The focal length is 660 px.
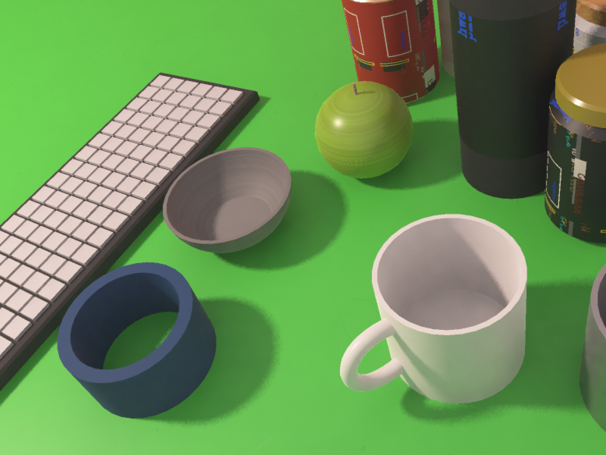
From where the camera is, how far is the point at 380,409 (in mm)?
403

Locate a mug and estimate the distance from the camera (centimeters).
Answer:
[446,294], 44.2 centimeters

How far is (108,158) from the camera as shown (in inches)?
24.25

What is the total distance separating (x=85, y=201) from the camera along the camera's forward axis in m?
0.577

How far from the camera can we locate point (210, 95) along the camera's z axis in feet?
2.107

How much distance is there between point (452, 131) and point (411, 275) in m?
0.179

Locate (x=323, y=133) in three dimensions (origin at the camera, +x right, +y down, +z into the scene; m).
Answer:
(0.015, -0.072, 0.506)

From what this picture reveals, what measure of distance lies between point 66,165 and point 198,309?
26.2cm

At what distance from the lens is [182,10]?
81.0 centimetres

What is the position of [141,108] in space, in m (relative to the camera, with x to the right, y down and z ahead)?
(-0.161, -0.119, 0.659)

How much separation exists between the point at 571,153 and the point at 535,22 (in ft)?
0.264

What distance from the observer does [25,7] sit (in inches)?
36.54

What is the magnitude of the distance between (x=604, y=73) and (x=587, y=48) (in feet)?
0.087

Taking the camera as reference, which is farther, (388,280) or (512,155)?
(512,155)

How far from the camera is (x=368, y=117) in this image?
48.7cm

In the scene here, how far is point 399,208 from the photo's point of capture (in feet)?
1.671

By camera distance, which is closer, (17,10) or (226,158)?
(226,158)

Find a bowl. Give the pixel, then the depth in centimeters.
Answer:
[229,199], 55.4 centimeters

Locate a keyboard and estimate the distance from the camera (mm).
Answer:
(104,203), 569 mm

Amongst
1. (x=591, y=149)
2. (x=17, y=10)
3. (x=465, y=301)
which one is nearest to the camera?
(x=591, y=149)
